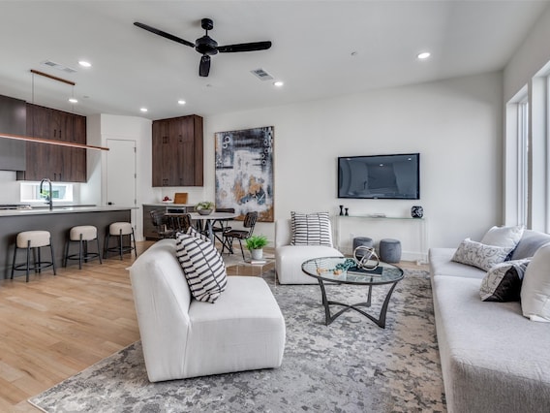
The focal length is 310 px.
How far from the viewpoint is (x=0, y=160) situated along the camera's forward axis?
210 inches

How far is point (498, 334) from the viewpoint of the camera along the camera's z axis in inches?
61.0

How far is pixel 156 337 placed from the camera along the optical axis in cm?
170

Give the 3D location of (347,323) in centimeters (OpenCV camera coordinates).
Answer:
(61, 100, 264)

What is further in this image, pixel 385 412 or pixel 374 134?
pixel 374 134

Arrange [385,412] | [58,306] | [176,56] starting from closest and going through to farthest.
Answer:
[385,412], [58,306], [176,56]

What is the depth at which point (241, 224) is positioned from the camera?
6675mm

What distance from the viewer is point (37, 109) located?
19.5ft

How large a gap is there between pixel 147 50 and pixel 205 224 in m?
2.69

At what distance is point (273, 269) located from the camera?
4.51 metres

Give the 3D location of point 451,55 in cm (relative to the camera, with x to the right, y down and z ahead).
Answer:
(228, -195, 404)

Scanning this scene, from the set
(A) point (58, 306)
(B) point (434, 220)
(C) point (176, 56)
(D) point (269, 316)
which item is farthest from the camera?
(B) point (434, 220)

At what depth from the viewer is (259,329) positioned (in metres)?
1.83

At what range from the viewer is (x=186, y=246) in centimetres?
198

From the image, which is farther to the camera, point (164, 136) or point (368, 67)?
point (164, 136)

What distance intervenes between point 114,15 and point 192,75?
158cm

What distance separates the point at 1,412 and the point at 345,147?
211 inches

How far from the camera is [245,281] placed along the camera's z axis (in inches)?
97.7

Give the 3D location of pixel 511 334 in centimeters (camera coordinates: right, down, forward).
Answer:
(116, 63, 155)

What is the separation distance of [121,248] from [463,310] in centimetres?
496

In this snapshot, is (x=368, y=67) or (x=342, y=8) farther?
(x=368, y=67)

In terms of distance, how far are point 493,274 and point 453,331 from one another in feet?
2.47

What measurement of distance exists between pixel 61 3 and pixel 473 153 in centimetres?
552
